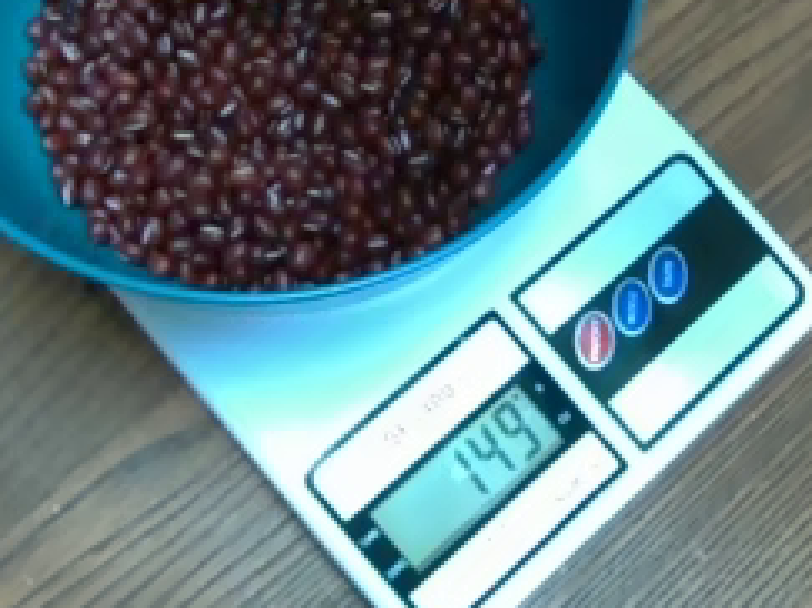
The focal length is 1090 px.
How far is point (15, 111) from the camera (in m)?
0.272
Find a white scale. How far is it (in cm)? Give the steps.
Position in the image: (459, 405)
Endpoints: (277, 487), (693, 140)
Size in pixels = sqrt((693 - 277)^2 + (487 - 140)^2) = 542 px
Actual size ≈ 15.2 cm
Distance = focal length * actual size / size in pixels = 1090 * 15.2 / 542 = 30.6 cm
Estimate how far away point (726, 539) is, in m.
0.301
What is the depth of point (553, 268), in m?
0.300
